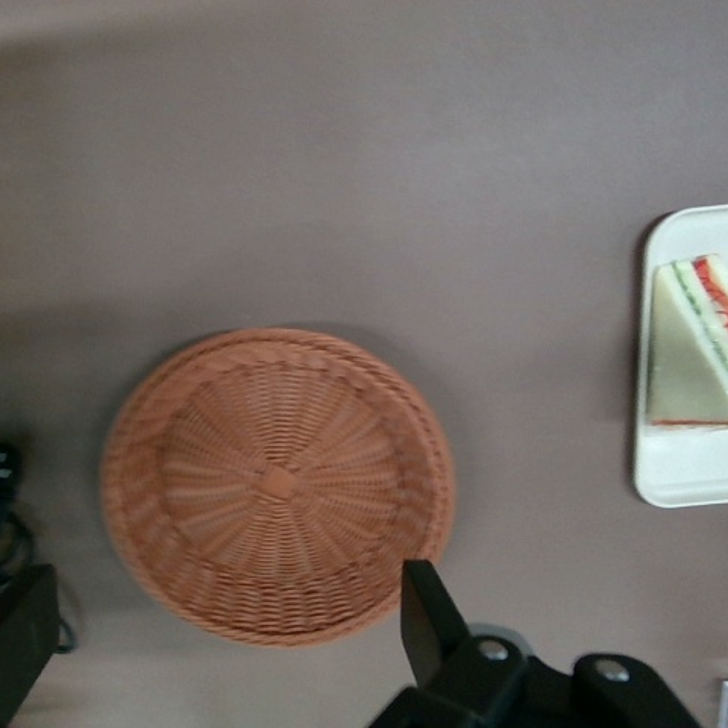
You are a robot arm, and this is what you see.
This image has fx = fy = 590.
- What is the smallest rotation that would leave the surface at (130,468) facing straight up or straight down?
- 58°
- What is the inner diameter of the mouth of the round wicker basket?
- 10.7 inches
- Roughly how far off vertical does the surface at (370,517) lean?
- 87°
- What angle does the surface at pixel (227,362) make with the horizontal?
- 52°
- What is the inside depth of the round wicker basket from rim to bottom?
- 1.7 inches
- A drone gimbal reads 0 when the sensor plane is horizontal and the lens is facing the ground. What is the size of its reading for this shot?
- 15°
